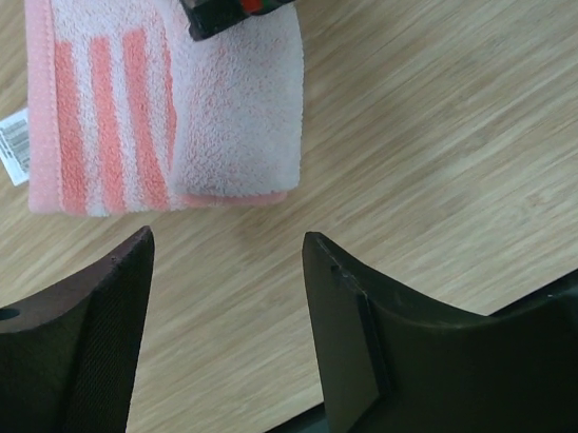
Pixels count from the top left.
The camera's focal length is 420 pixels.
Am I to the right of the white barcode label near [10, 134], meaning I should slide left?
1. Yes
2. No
1
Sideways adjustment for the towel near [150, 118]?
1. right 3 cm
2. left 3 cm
2
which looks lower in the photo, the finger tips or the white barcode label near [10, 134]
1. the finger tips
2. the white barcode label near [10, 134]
1
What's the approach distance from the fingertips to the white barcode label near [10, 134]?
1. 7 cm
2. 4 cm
1
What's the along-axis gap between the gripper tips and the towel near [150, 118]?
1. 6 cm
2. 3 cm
1
